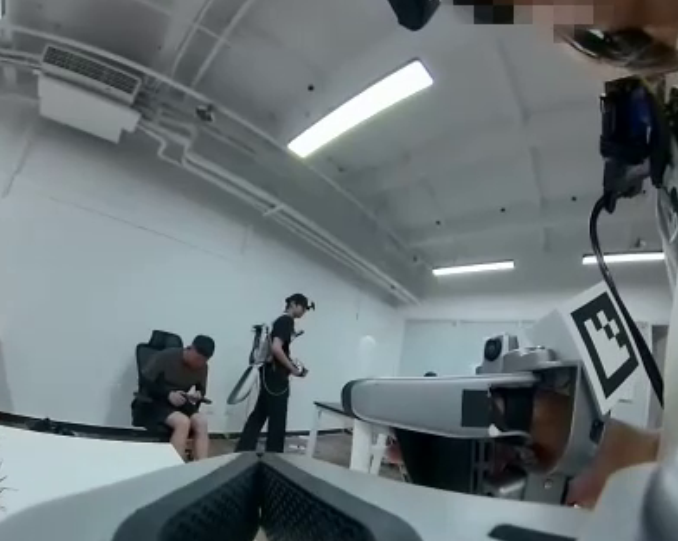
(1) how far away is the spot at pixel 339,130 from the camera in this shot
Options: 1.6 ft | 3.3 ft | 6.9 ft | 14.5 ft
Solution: 6.9 ft
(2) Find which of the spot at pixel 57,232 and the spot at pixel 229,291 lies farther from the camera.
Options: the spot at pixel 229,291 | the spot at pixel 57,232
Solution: the spot at pixel 229,291
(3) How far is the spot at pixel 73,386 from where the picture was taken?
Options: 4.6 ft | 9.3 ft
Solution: 4.6 ft
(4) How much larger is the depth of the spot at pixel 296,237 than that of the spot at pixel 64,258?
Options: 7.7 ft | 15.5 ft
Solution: 7.7 ft
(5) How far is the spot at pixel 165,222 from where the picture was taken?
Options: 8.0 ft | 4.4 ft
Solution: 8.0 ft
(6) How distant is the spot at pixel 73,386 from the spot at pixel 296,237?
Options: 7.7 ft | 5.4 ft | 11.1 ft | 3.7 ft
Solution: 11.1 ft
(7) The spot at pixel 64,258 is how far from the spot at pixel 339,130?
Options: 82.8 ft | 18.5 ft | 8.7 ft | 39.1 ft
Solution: 8.7 ft
